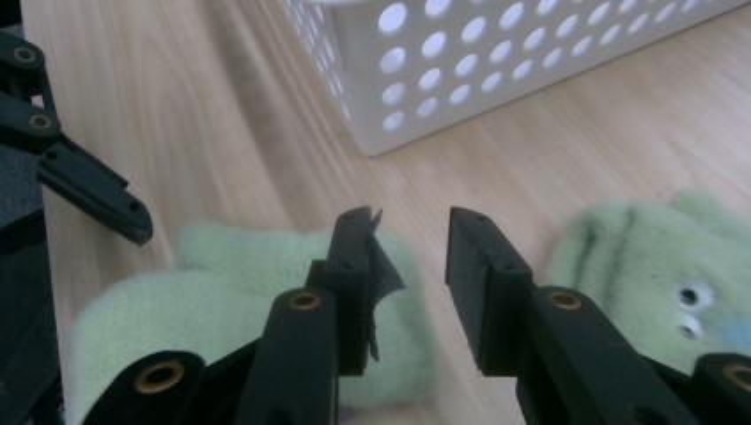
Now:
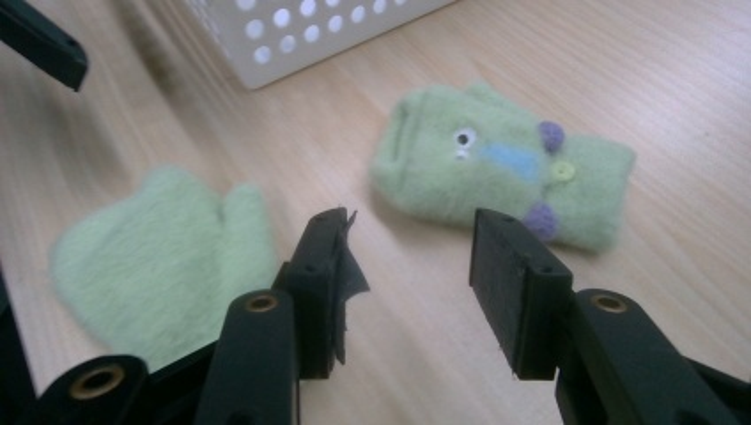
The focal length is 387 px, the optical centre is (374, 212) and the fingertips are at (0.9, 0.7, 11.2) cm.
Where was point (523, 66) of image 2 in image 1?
[746, 155]
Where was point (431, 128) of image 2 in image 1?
[641, 274]
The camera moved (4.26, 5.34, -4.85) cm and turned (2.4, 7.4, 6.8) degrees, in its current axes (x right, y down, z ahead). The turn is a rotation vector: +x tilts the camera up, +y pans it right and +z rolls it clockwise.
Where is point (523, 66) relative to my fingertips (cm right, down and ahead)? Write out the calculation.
Same point in image 1: (746, 155)
Lens distortion: small
Corrected for the turn = (746, 155) rotated by (-2.4, -7.4, -6.8) degrees = (651, 140)
Disparity in x = 651 - 523 = 128 px
Pixels from centre = 651 - 374 = 277 px
Depth = (focal length × move right - pixels from centre × move ahead) / disparity = (387 × 4.26 - 277 × (-4.85)) / 128 = (1648.62 - (-1343.45)) / 128 = 2992.07 / 128 = 23.4 cm
Right of the camera = (x - centre x) × depth / focal length = (523 - 374) × 23.4 / 387 = 9.0 cm
Down from the camera = (y - centre y) × depth / focal length = (66 - 212) × 23.4 / 387 = -8.8 cm
From the fingertips = (right, down, depth) - fingertips = (9.0, -8.8, 23.4) - (0.9, 0.7, 11.2) = (8.1, -9.5, 12.2) cm
Between the fingers? no
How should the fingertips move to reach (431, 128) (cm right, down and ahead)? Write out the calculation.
Same point in image 1: (641, 274)
Lens distortion: small
Corrected for the turn = (641, 274) rotated by (-2.4, -7.4, -6.8) degrees = (580, 258)
Disparity in x = 580 - 431 = 149 px
Pixels from centre = 580 - 374 = 206 px
Depth = (focal length × move right - pixels from centre × move ahead) / disparity = (387 × 4.26 - 206 × (-4.85)) / 149 = (1648.62 - (-999.1)) / 149 = 2647.72 / 149 = 17.8 cm
Right of the camera = (x - centre x) × depth / focal length = (431 - 374) × 17.8 / 387 = 2.6 cm
Down from the camera = (y - centre y) × depth / focal length = (128 - 212) × 17.8 / 387 = -3.9 cm
From the fingertips = (right, down, depth) - fingertips = (2.6, -3.9, 17.8) - (0.9, 0.7, 11.2) = (1.7, -4.6, 6.6) cm
Between the fingers? no
